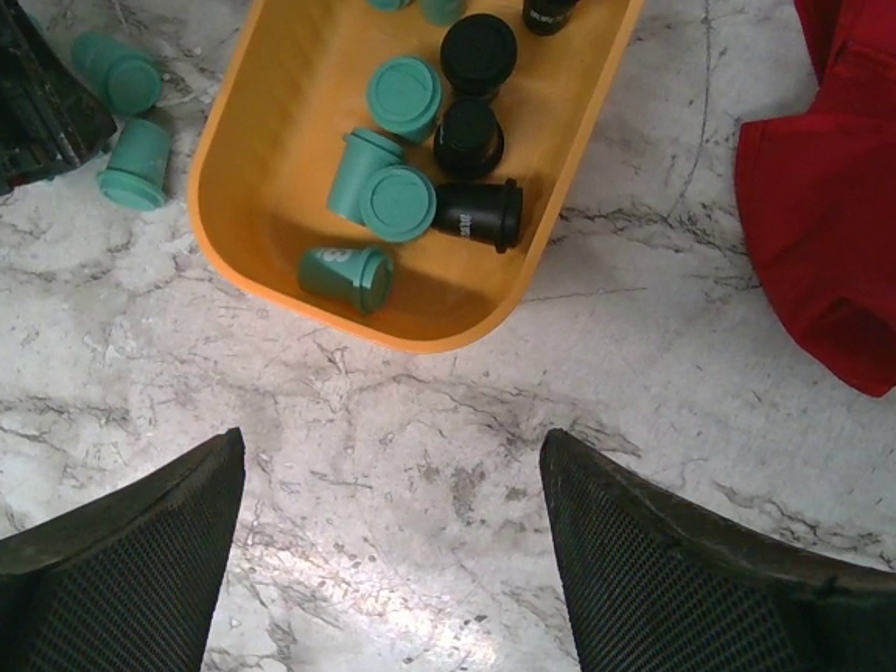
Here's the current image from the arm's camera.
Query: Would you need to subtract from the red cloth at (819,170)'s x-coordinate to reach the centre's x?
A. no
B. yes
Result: B. yes
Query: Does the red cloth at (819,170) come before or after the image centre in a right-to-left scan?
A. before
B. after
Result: A. before
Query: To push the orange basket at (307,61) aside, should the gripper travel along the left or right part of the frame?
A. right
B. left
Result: B. left
